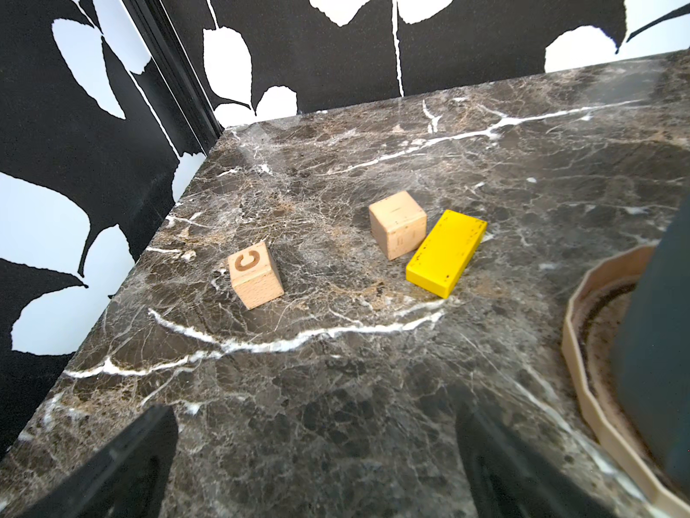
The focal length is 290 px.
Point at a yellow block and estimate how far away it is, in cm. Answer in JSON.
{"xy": [440, 260], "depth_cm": 18.5}
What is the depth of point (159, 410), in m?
0.086
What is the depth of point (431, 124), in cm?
31.1
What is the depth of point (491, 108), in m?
0.301
